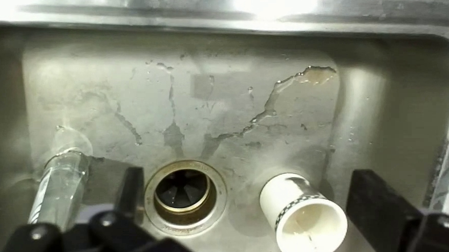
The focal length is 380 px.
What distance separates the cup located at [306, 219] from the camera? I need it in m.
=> 0.479
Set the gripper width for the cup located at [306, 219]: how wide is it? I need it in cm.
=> 7.9
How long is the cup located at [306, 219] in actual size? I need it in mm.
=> 114
